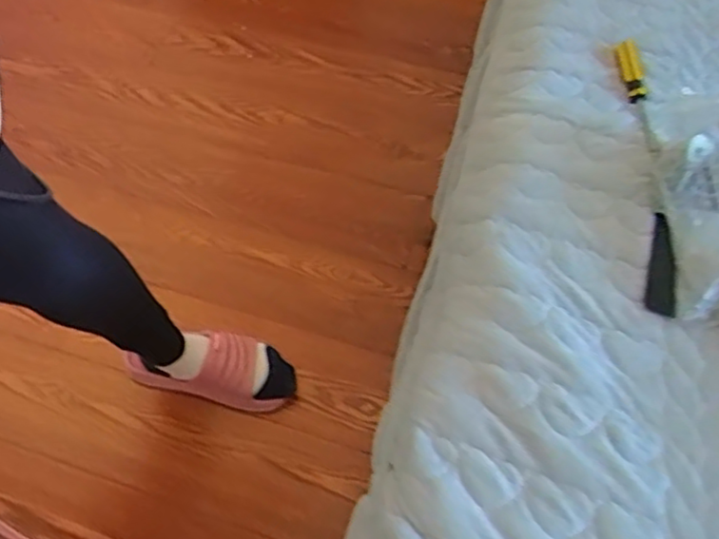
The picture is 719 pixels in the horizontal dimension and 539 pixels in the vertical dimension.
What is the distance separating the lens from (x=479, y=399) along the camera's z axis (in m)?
0.480

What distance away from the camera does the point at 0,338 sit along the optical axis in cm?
95.2

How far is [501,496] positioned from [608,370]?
12.5 centimetres

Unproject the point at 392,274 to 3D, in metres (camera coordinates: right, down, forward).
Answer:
(0.048, 0.007, 1.037)

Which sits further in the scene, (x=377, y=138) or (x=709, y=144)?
(x=377, y=138)

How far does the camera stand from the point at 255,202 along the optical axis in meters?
1.125

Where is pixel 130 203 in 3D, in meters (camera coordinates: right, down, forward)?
(-0.387, -0.111, 1.093)

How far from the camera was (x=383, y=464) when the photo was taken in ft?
1.563

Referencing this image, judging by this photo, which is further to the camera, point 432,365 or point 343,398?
point 343,398

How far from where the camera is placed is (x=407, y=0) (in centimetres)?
133.4

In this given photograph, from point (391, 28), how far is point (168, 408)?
2.761 feet

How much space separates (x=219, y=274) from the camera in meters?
1.033

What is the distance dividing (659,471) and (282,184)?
2.648 feet

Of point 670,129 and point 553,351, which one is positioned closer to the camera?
point 553,351

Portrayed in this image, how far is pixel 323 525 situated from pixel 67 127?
0.806 m

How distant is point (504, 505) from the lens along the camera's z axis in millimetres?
441

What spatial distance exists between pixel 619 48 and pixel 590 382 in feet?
1.192

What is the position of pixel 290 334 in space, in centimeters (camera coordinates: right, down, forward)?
(-10.4, 9.6, 98.8)

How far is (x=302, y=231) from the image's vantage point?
3.590 ft

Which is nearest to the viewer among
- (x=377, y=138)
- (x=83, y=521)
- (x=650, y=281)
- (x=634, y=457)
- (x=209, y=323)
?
(x=634, y=457)

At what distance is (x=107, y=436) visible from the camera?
0.901m

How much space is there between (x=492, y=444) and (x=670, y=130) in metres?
0.354

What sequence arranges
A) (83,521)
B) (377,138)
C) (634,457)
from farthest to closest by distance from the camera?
1. (377,138)
2. (83,521)
3. (634,457)
